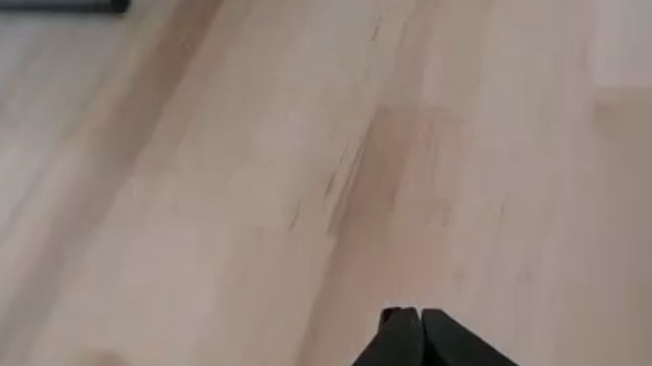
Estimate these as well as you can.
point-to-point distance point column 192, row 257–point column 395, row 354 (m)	0.182
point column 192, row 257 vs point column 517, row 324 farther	point column 192, row 257
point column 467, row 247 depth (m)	0.221
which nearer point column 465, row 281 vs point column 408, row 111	point column 465, row 281
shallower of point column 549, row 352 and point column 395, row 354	point column 395, row 354
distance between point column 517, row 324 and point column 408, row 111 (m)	0.112
